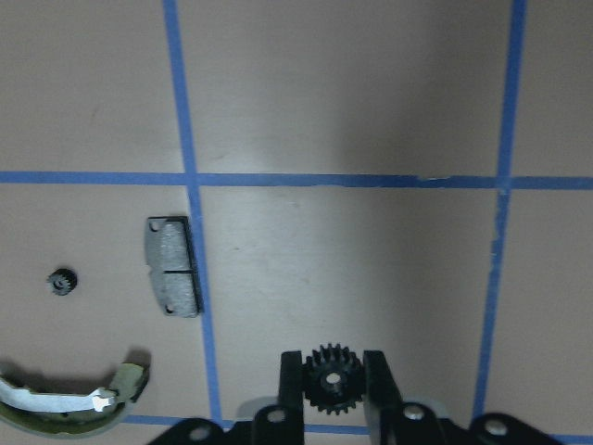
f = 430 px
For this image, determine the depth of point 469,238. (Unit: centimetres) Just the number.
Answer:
34.0
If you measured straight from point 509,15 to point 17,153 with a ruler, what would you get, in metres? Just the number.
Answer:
0.382
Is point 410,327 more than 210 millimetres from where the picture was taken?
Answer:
yes
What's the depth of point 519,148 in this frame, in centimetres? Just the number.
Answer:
31.7
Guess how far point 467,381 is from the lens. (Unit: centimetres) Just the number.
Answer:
38.1
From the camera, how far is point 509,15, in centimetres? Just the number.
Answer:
29.1
